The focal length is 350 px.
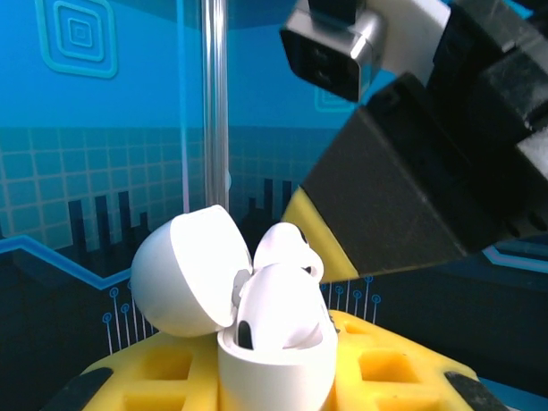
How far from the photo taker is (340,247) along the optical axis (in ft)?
0.364

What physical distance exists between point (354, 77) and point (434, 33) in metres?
0.033

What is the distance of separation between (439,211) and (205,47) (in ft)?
2.293

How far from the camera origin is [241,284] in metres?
0.062

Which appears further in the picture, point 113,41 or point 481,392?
point 113,41

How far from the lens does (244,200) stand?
76.6 cm

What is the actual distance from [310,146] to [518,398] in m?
0.540

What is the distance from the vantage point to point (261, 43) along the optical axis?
677mm

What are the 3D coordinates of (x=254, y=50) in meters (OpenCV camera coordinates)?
(-0.039, -0.308, 0.687)

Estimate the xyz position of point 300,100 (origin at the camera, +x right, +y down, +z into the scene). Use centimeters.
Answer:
(5.1, -19.9, 66.1)

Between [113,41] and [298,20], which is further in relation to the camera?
[113,41]

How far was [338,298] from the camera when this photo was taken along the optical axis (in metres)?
0.701

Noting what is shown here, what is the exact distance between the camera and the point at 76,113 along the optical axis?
1.646 ft

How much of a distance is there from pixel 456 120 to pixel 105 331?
637 millimetres

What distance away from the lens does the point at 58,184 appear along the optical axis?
1.610 feet

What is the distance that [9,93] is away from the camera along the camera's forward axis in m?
0.425

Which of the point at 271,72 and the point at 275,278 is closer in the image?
the point at 275,278

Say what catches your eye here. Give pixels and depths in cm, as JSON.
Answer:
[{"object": "metal post", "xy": [215, 98], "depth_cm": 72.2}, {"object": "white charging case", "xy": [276, 366], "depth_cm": 5.1}]
